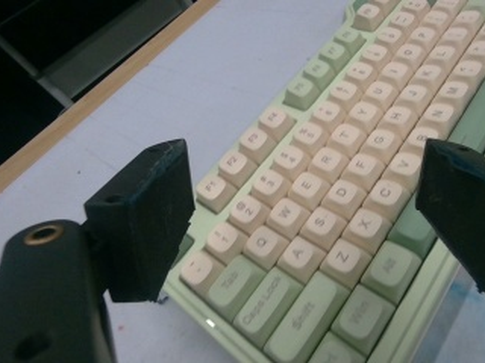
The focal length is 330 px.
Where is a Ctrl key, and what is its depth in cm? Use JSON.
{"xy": [202, 268], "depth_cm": 15.9}
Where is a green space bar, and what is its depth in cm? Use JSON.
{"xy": [411, 233], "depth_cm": 14.3}
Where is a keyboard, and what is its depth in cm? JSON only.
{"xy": [311, 276], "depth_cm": 14.9}
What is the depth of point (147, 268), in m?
0.08
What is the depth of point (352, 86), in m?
0.20
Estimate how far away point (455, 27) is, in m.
0.21
